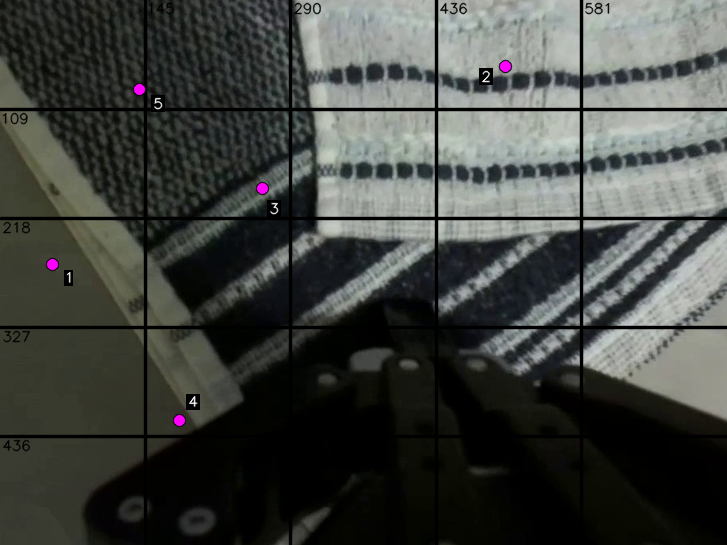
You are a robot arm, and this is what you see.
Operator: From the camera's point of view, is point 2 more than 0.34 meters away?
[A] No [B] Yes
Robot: [A]
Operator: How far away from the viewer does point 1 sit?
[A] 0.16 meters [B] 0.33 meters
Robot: [A]
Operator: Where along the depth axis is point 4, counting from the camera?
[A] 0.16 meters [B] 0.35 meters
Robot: [A]
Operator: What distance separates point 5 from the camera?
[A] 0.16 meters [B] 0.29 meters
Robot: [A]
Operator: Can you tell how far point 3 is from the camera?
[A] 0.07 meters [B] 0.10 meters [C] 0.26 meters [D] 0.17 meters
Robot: [D]
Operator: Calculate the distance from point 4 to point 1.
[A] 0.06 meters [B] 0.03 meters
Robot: [A]
